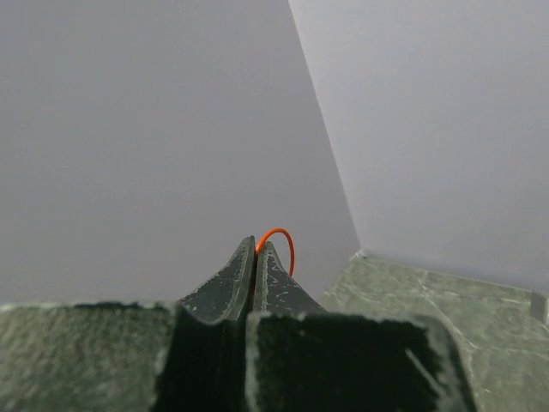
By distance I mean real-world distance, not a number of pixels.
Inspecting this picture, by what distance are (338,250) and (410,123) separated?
1.317ft

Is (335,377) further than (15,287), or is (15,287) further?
(15,287)

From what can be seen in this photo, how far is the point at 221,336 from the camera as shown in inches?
1.85

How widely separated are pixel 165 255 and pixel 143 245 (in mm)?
46

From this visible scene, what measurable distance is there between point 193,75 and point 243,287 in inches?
23.53

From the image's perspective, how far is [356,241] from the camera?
101.9 cm

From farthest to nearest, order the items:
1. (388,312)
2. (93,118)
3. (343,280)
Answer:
(343,280) > (388,312) > (93,118)

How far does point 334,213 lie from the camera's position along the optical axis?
93.7cm

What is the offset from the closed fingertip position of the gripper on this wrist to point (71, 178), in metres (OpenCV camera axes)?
(-0.294, -0.061, 0.346)

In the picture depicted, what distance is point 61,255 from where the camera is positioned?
0.500 metres

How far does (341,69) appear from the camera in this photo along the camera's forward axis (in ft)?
2.514

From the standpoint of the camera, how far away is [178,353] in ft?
0.124

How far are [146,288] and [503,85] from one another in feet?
2.369

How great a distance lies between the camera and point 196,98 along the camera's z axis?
0.620 m

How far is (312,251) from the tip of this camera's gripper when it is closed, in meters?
0.752

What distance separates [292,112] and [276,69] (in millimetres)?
101

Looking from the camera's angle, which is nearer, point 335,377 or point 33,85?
point 335,377

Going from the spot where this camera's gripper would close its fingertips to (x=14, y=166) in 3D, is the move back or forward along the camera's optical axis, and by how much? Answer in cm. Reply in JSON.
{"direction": "forward", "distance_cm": 29.8}

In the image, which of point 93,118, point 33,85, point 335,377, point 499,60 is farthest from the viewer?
point 499,60

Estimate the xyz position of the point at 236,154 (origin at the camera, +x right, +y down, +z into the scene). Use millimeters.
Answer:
(-76, -110, 696)

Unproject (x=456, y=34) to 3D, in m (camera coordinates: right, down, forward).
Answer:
(0.323, -0.305, 0.585)

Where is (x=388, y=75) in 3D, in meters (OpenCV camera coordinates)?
(0.242, -0.278, 0.703)

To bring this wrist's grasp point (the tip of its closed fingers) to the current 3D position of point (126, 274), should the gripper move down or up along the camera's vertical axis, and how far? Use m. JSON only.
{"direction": "down", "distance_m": 0.095}

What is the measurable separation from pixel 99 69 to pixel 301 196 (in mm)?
508

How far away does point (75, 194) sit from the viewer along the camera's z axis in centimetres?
50.2

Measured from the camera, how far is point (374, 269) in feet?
3.049
